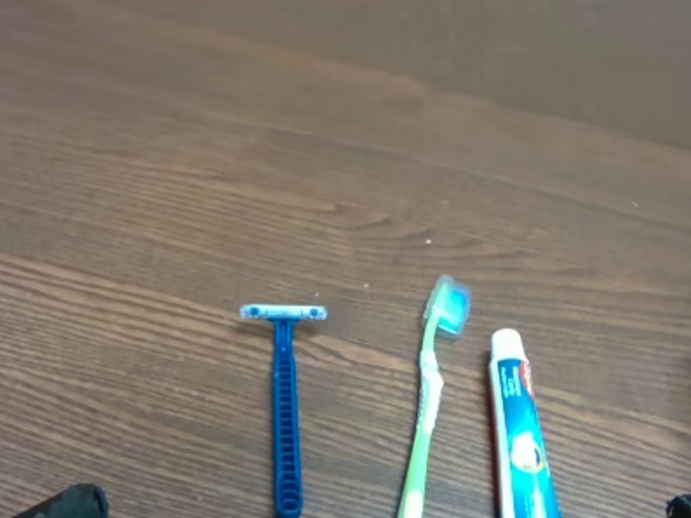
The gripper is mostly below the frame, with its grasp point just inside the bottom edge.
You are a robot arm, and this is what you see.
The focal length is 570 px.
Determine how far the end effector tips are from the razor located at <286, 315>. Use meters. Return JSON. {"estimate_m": 0.207}
